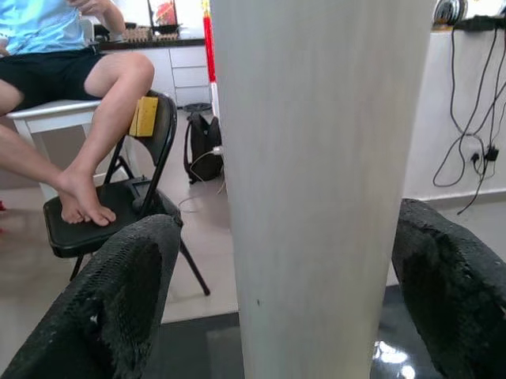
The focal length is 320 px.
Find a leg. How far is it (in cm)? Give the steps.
Position in the image: (120, 79)
Edge pixels: (84, 209), (126, 54)
Span in pixels = √((126 − 84)² + (209 − 54)²) = 161 px
Actual span ≈ 47.2 cm
Distance = focal length × actual span ÷ span in pixels = 320 × 47.2 ÷ 161 = 93.8 cm
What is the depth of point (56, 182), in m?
0.86
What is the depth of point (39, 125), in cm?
92.9
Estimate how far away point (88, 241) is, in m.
0.81
